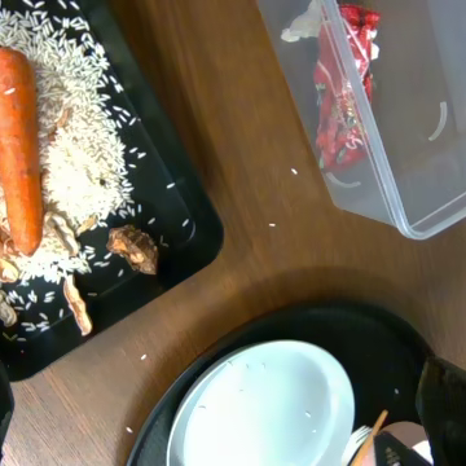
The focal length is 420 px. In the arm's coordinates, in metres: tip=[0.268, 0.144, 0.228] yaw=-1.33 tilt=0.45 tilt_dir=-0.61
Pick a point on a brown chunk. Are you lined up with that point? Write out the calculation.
Brown chunk: pixel (132, 245)
Spot straight below the gripper: (108, 229)
Offset right in the picture ~ 0.015 m
Offset up in the picture ~ -0.010 m
Picture right, in the arm's axes = (cos(yaw), sin(yaw)) = (cos(-1.33), sin(-1.33)) = (0.238, -0.971)
Picture up, in the arm's axes = (-sin(yaw), cos(yaw)) = (0.971, 0.238)
Move = offset right * picture right + offset up * picture up = 0.015 * (0.238, -0.971) + (-0.010) * (0.971, 0.238) = (-0.006, -0.017) m
New position = tip + move = (0.268, 0.144) + (-0.006, -0.017) = (0.262, 0.127) m
Distance to move = sqrt((-0.006)**2 + (-0.017)**2) = 0.018 m
Lined up (within 0.02 m)? 0.018 < 0.02, so yes
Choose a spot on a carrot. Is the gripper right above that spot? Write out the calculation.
Carrot: pixel (5, 70)
Spot straight below the gripper: (108, 229)
Offset right in the picture ~ -0.060 m
Offset up in the picture ~ 0.102 m
Picture right, in the arm's axes = (cos(yaw), sin(yaw)) = (cos(-1.33), sin(-1.33)) = (0.238, -0.971)
Picture up, in the arm's axes = (-sin(yaw), cos(yaw)) = (0.971, 0.238)
Move = offset right * picture right + offset up * picture up = -0.060 * (0.238, -0.971) + 0.102 * (0.971, 0.238) = (0.085, 0.083) m
New position = tip + move = (0.268, 0.144) + (0.085, 0.083) = (0.353, 0.227) m
Distance to move = sqrt(0.085**2 + 0.083**2) = 0.119 m
Lined up (within 0.02 m)? 0.119 >= 0.02, so no
